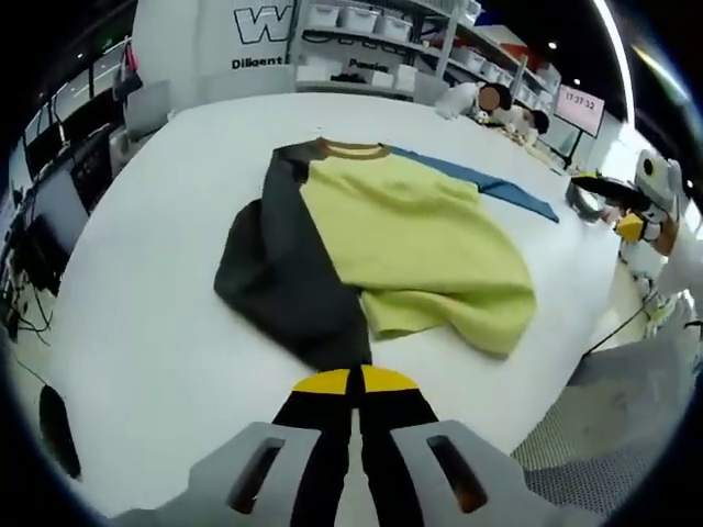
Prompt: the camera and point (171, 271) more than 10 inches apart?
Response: nope

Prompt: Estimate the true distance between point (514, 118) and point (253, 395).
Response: 86.3 inches

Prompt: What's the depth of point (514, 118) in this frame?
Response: 50.8 inches

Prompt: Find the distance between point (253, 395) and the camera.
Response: 4.9 inches

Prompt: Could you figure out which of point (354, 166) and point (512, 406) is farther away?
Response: point (354, 166)

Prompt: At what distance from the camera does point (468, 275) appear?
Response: 7.0 inches

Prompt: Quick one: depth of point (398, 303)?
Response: 6.9 inches

